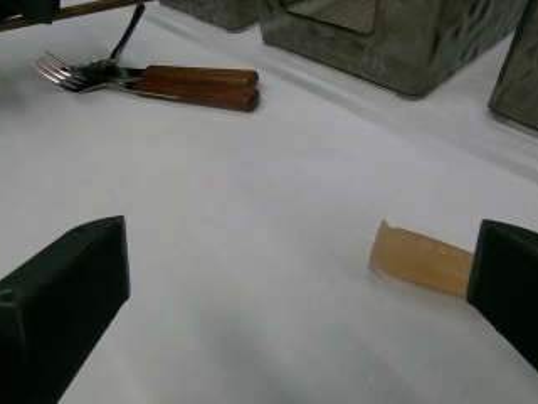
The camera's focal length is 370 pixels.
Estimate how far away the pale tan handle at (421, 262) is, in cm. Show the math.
True span ≈ 1.9 cm
Opposite edges: (415, 284), (429, 237)
Span in pixels = √((429 − 415)² + (284 − 237)²) = 49 px
Depth = focal length × true span / span in pixels = 370 × 1.9 / 49 = 14.3 cm
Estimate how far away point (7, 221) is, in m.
0.205
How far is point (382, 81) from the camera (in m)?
0.229
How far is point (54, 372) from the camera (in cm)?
6.4
